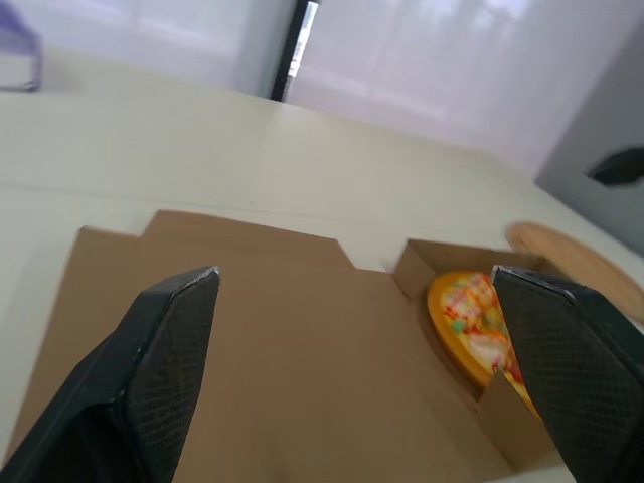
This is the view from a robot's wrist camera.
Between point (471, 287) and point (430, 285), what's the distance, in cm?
3.8 centimetres.
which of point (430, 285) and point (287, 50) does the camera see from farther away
Point (287, 50).
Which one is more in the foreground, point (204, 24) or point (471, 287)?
Point (471, 287).
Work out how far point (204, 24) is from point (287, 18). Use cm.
17.2 centimetres.
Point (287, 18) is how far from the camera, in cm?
83.3 centimetres.
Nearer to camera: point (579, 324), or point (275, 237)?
Point (579, 324).
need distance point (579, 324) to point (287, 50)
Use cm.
91.8 centimetres.
